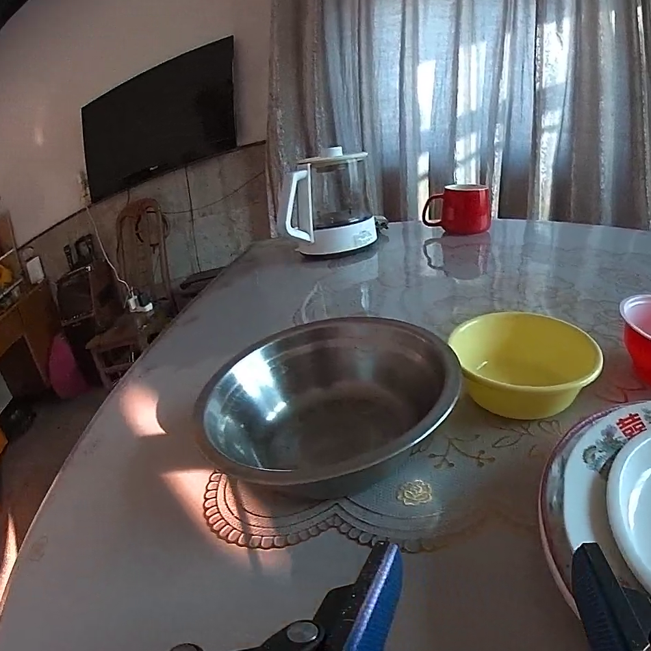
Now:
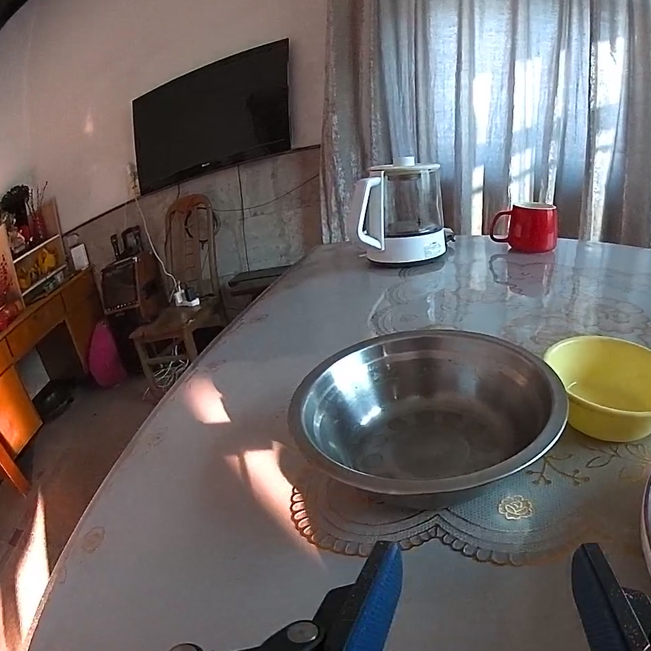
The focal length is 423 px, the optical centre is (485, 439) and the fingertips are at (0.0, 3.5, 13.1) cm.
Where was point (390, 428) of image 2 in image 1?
[300, 421]
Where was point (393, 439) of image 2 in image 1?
[300, 431]
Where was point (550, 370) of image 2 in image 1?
[448, 349]
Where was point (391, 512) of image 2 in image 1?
[293, 504]
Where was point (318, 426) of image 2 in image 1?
[222, 426]
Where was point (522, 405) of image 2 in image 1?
[422, 387]
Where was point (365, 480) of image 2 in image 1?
[261, 474]
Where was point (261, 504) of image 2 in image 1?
[180, 504]
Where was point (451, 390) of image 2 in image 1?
[351, 378]
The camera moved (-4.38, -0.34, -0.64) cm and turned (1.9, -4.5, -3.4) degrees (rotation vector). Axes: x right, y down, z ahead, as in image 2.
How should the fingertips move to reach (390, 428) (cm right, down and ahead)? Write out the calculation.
Same point in image 1: (300, 421)
Lens distortion: too large to triangulate
Estimated depth ~ 31.2 cm
Right of the camera ~ -7.2 cm
Down from the camera ~ -0.8 cm
Offset = (right, down, depth) - fingertips = (-7.2, -0.8, 31.2) - (0.0, 3.5, 13.1) = (-7.2, -4.3, 18.1) cm
Between the fingers? no
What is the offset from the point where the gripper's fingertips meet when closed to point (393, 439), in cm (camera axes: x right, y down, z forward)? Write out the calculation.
Same point in image 1: (300, 431)
Lens distortion: too large to triangulate
Estimated depth ~ 30.4 cm
Right of the camera ~ -6.8 cm
Down from the camera ~ 0.0 cm
Offset = (right, down, depth) - fingertips = (-6.8, 0.0, 30.4) - (0.0, 3.5, 13.1) = (-6.8, -3.5, 17.3) cm
Between the fingers? no
